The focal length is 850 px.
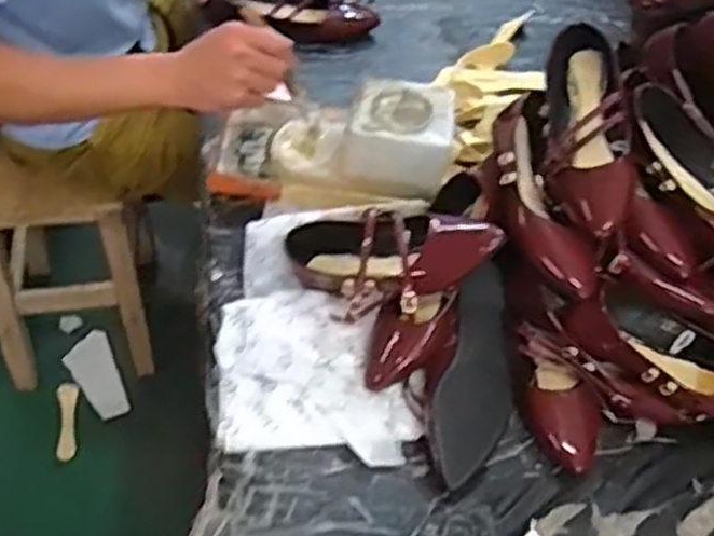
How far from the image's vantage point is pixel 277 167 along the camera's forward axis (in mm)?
994

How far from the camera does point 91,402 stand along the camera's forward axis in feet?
5.128

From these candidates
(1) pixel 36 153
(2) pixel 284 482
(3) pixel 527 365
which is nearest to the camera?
(2) pixel 284 482

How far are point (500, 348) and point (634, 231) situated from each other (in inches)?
7.03

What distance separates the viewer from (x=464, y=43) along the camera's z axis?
121.9 centimetres

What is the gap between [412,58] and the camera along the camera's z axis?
119.0 cm

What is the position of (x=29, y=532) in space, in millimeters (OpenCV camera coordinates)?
(-583, 471, 1510)

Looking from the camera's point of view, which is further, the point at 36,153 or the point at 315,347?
the point at 36,153

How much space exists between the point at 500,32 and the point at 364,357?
0.573m

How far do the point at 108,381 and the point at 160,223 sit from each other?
349 millimetres

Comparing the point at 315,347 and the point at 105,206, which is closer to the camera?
the point at 315,347

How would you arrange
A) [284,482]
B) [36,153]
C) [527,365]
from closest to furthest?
[284,482], [527,365], [36,153]

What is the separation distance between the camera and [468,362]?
0.843 m

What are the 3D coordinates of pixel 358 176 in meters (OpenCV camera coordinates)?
(0.002, -0.102, 0.943)

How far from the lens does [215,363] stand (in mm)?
844

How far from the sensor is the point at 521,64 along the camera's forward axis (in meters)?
1.177

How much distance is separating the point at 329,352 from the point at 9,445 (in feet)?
3.169

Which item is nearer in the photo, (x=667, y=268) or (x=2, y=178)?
(x=667, y=268)

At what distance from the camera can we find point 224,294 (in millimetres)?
905

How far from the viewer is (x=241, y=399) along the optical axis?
82.1 cm

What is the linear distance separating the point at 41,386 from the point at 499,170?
3.553 feet

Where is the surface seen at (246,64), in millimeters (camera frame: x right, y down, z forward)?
(-112, -207, 853)

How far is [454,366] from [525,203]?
174mm
